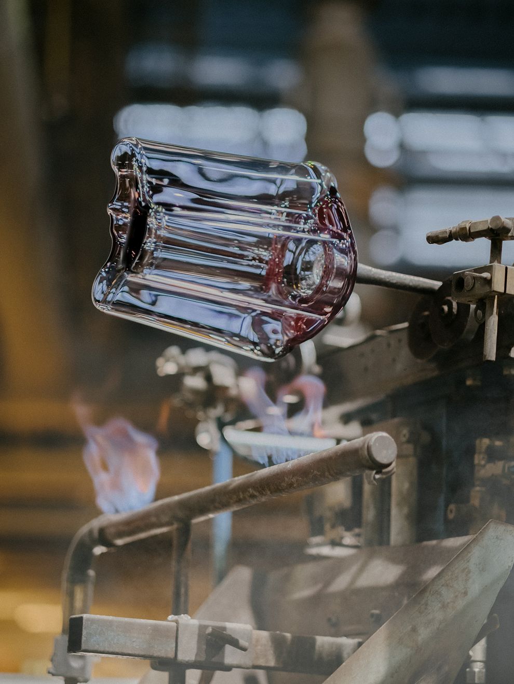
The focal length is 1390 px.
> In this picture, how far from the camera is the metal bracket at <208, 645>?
It's about 1.2 meters away.
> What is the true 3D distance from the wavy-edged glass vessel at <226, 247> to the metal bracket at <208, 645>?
Looks like 0.4 meters.
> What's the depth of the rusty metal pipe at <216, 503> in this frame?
Its depth is about 1.3 meters.
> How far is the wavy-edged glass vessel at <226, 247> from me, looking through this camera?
About 1.3 meters.
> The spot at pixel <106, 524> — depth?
The depth is 1.5 meters.
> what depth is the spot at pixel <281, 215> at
It's 1.3 meters away.
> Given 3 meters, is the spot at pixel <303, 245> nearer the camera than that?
Yes.
